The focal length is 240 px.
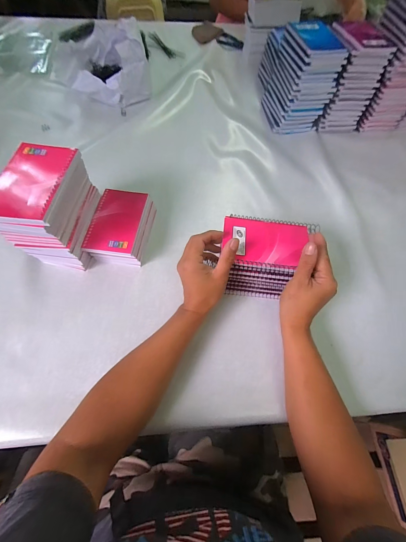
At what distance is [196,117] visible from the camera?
63.4 cm

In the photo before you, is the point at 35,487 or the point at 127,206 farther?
the point at 127,206

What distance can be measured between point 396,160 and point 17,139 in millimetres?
900

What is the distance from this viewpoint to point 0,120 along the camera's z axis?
1.877 feet

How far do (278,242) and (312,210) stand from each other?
20.3 cm

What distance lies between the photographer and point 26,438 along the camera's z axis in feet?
1.015

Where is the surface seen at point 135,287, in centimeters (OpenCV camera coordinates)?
(-11.6, 2.8, 41.6)

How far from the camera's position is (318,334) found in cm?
38.5

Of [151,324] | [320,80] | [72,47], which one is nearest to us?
[151,324]

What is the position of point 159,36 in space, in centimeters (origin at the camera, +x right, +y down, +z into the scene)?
(-14.4, -78.2, 81.0)

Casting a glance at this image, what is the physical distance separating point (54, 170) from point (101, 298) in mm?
197

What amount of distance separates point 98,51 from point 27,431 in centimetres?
86.8

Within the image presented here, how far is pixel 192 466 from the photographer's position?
15.57 inches

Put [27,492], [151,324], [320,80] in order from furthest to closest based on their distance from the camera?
[320,80] → [151,324] → [27,492]

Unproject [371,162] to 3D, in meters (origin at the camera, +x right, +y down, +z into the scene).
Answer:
(0.408, -0.262, 0.586)

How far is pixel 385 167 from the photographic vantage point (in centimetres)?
58.3

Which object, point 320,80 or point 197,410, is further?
point 320,80

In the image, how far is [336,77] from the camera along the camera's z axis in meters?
0.517

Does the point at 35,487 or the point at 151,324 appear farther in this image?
the point at 151,324

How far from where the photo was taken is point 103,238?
15.43 inches

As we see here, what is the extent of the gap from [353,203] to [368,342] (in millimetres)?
293

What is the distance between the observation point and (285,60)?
0.561m

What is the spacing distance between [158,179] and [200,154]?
0.130m
